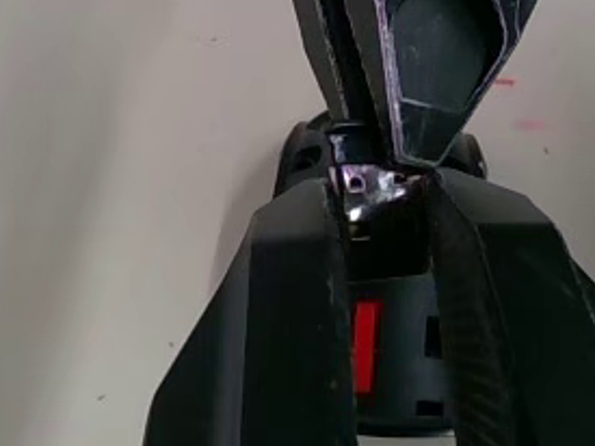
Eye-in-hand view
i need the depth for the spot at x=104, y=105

269 millimetres or so.

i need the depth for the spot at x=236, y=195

249 millimetres or so.

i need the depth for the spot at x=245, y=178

251 millimetres or so.

